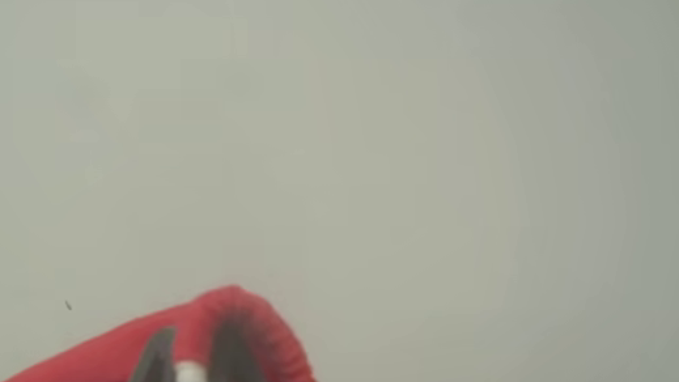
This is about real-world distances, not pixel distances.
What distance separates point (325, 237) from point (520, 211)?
0.11 metres

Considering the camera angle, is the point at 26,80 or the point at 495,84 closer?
the point at 495,84

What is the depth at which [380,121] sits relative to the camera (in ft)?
1.31

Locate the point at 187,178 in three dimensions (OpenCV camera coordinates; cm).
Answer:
(-10.4, -1.0, 44.6)

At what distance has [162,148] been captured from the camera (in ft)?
1.48

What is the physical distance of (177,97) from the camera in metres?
0.45

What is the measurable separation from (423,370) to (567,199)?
129mm

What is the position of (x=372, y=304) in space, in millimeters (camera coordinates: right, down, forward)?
(21, 70, 410)

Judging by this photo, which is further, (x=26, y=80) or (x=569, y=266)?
(x=26, y=80)

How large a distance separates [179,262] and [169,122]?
96mm

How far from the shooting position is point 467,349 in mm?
400

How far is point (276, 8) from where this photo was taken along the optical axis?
0.43 m

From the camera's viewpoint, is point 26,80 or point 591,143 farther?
point 26,80

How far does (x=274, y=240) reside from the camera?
0.42 metres

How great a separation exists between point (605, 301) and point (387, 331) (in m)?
0.12

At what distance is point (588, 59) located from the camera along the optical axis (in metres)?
0.37

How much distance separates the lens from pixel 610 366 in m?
0.38

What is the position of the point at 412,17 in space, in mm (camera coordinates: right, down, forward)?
(40, -98, 415)

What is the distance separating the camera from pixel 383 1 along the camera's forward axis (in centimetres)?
41.8

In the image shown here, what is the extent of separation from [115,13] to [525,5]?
25.5cm

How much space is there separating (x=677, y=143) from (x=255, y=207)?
23.1cm
